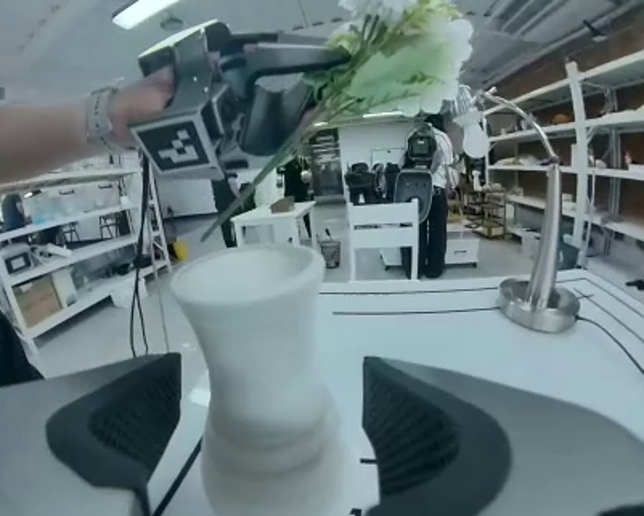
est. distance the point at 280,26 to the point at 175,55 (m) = 3.22
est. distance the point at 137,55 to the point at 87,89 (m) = 0.88
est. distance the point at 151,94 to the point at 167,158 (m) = 0.06
